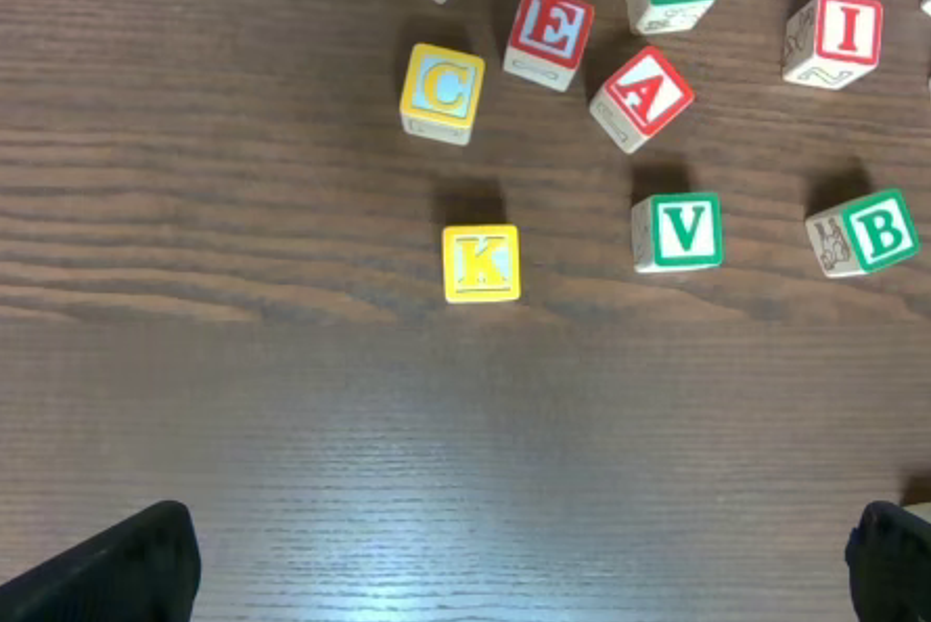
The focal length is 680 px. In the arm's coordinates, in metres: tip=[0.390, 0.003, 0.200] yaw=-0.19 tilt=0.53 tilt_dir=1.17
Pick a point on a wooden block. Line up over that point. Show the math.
Wooden block: pixel (444, 78)
Spot straight below the gripper: (458, 404)
Offset right in the image ~ -0.009 m
Offset up in the image ~ 0.134 m
Image right, in the arm's axes = (cos(yaw), sin(yaw)) = (cos(-0.19), sin(-0.19)) = (0.982, -0.189)
Image up, in the arm's axes = (-sin(yaw), cos(yaw)) = (0.189, 0.982)
Move = offset right * image right + offset up * image up = -0.009 * (0.982, -0.189) + 0.134 * (0.189, 0.982) = (0.016, 0.133) m
Goal = tip + move = (0.390, 0.003) + (0.016, 0.133) = (0.406, 0.136) m
Distance to move = sqrt(0.016**2 + 0.133**2) = 0.134 m
Lined up before moving (within 0.02 m)? 0.134 >= 0.02, so no
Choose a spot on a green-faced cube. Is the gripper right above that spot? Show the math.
Green-faced cube: pixel (676, 218)
Spot straight below the gripper: (458, 404)
Offset right in the image ~ 0.087 m
Offset up in the image ~ 0.080 m
Image right, in the arm's axes = (cos(yaw), sin(yaw)) = (cos(-0.19), sin(-0.19)) = (0.982, -0.189)
Image up, in the arm's axes = (-sin(yaw), cos(yaw)) = (0.189, 0.982)
Move = offset right * image right + offset up * image up = 0.087 * (0.982, -0.189) + 0.080 * (0.189, 0.982) = (0.101, 0.062) m
Goal = tip + move = (0.390, 0.003) + (0.101, 0.062) = (0.491, 0.065) m
Distance to move = sqrt(0.101**2 + 0.062**2) = 0.119 m
Lined up (within 0.02 m)? 0.119 >= 0.02, so no
